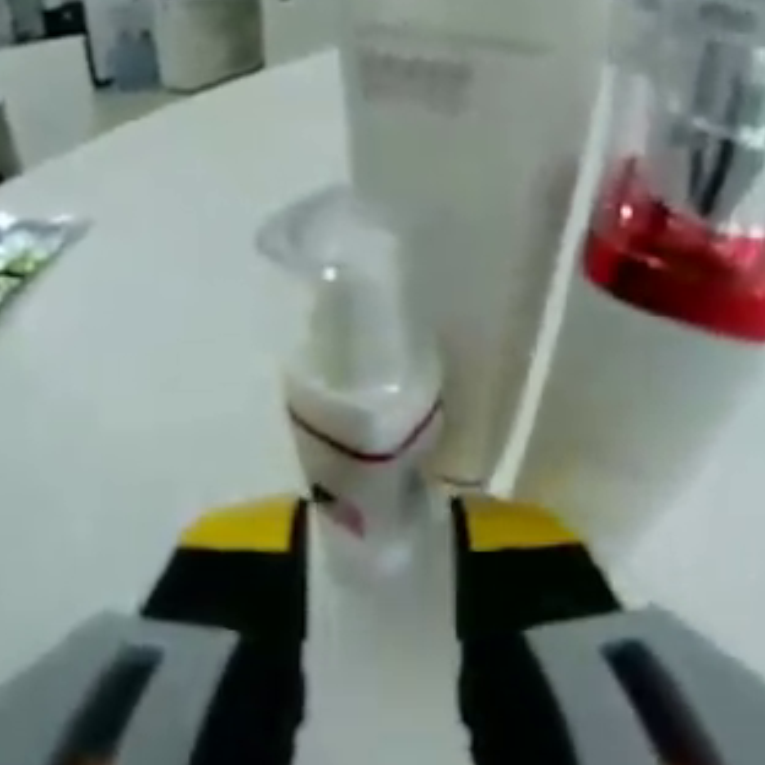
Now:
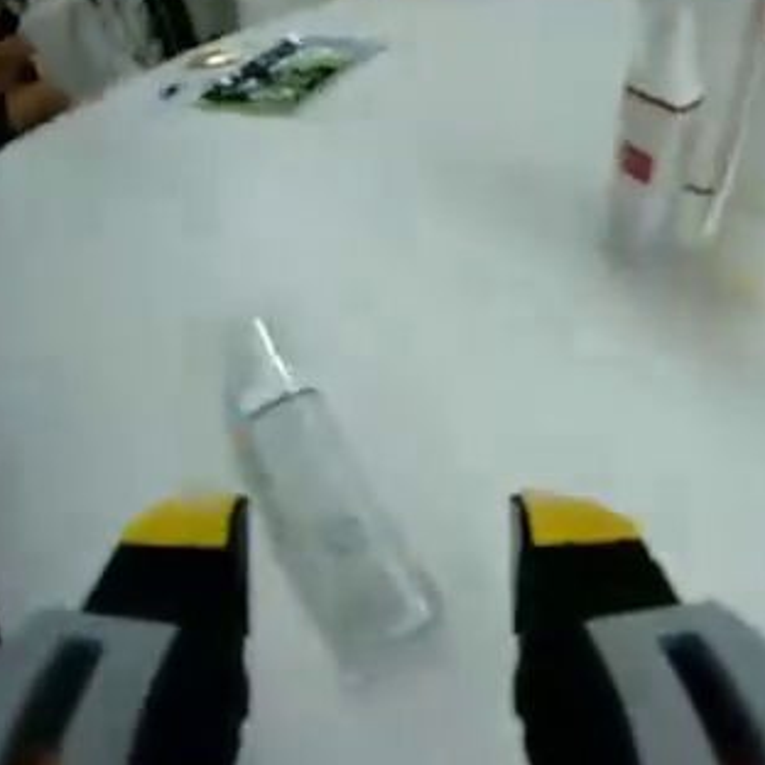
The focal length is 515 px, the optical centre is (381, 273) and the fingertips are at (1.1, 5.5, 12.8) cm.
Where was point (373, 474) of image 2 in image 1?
out of view
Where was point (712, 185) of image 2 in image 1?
[485, 461]
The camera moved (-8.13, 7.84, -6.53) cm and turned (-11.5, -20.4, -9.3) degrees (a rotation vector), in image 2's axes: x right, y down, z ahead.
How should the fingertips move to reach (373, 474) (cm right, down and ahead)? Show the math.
Same point in image 1: out of view, so can't triangulate
Depth by eye ≈ 17.1 cm
Right of the camera ≈ -0.3 cm
Down from the camera ≈ 7.1 cm
Offset = (right, down, depth) − fingertips = (-0.3, 7.1, 17.1) − (1.1, 5.5, 12.8) = (-1.4, 1.6, 4.3) cm
Would closing now pinch that exact spot? no
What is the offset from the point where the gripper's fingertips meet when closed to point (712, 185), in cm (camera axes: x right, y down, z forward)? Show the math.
Same point in image 1: (485, 461)
Lens distortion: too large to triangulate
Depth by eye ≈ 19.6 cm
Right of the camera ≈ 15.0 cm
Down from the camera ≈ -4.0 cm
Offset = (right, down, depth) − fingertips = (15.0, -4.0, 19.6) − (1.1, 5.5, 12.8) = (13.9, -9.5, 6.8) cm
Would closing now pinch that exact spot? no
